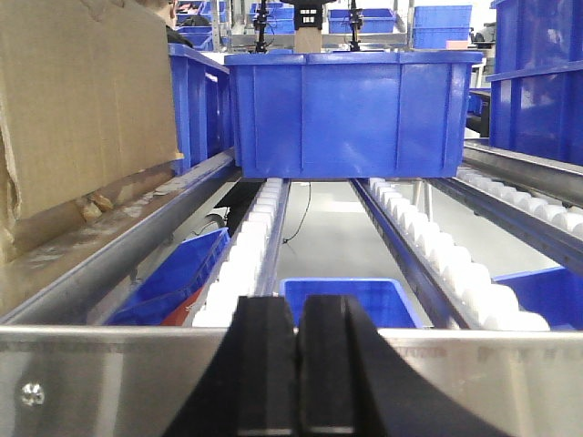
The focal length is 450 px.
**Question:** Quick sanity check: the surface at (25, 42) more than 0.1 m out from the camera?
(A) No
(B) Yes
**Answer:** B

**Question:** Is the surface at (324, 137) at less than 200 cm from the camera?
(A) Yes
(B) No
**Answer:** A

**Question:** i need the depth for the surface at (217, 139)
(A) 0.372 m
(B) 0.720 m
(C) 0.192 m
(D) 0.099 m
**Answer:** B

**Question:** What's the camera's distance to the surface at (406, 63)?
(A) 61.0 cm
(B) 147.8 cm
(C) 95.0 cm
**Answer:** A

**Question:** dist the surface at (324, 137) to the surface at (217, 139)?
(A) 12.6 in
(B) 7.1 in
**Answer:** B

